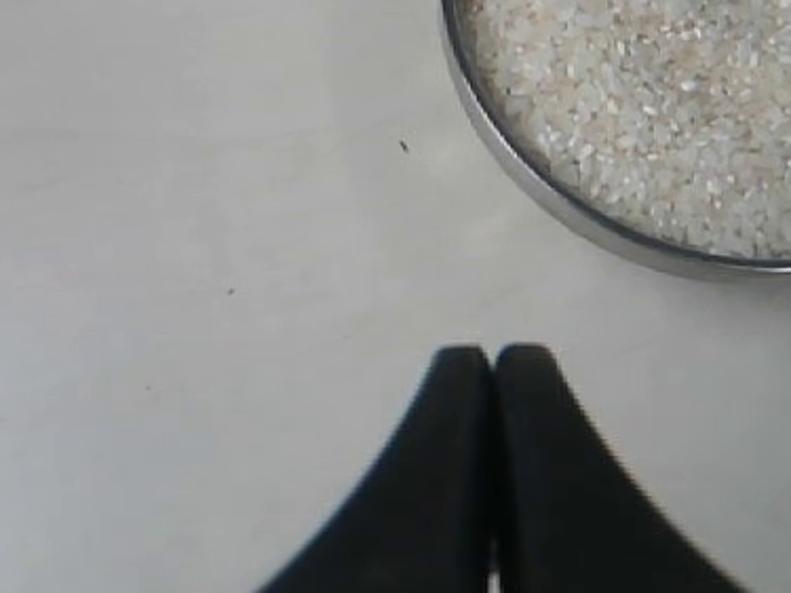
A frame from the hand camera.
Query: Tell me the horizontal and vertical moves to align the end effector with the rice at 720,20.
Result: 5.5 centimetres right and 1.4 centimetres up, then it's aligned.
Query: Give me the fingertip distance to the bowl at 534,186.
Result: About 10.8 centimetres.
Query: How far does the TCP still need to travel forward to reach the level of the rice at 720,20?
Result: That'd be 14.0 centimetres.
